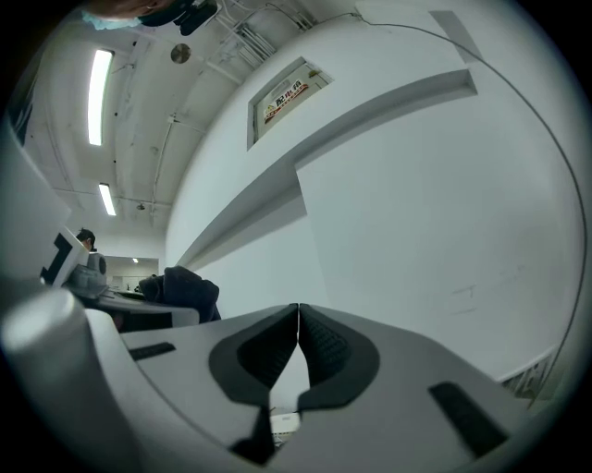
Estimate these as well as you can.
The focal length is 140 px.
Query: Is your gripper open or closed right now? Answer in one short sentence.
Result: The gripper looks closed or very nearly so, with its finger tips together.
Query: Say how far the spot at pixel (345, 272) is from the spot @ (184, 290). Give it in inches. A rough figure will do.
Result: 12 inches
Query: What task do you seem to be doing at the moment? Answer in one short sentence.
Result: No clear task is under way, as the gripper is empty and just faces a white wall and the ceiling.
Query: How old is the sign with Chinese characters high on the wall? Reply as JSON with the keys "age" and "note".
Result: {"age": null, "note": "The sign's age can't be told from the photo."}
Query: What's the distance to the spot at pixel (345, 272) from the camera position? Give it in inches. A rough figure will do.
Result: 13 inches
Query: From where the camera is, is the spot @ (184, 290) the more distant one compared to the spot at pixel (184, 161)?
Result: No
